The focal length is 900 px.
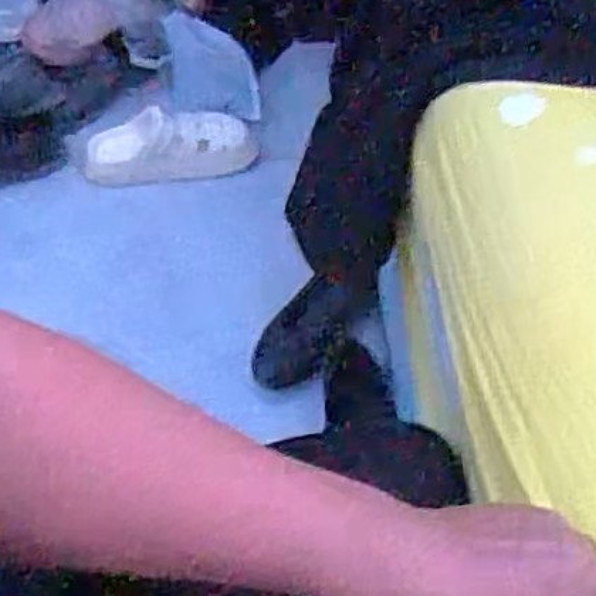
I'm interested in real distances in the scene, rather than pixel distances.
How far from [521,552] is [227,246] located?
101.3 centimetres

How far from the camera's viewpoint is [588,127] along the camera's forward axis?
0.628 metres

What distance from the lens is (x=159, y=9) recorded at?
1.431 meters

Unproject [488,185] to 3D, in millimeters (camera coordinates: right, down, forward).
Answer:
(148, -87, 681)

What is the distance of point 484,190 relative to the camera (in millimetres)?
683

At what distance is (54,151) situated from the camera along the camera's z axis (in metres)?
1.506

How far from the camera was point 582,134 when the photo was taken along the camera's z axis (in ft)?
2.062

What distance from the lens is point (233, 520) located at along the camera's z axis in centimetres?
39.2

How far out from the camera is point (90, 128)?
1.454 m

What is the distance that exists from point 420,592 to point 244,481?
0.092 metres

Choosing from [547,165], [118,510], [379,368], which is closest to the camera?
[118,510]

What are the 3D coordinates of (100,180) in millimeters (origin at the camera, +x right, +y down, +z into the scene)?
(-308, -185, 1415)

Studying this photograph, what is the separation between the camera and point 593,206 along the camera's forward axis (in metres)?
0.615

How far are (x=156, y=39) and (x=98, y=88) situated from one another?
130 millimetres

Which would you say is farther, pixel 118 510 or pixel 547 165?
pixel 547 165

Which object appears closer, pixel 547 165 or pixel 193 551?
pixel 193 551

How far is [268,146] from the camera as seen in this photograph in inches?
54.92

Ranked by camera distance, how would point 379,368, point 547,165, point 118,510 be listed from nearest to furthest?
point 118,510, point 547,165, point 379,368

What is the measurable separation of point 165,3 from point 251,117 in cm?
23.7

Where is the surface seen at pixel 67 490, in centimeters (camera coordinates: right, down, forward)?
(-8.8, 7.3, 36.3)

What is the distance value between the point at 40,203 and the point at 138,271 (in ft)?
0.620

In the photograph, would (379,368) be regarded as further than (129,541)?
Yes

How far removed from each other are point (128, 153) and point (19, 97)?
25.0 cm
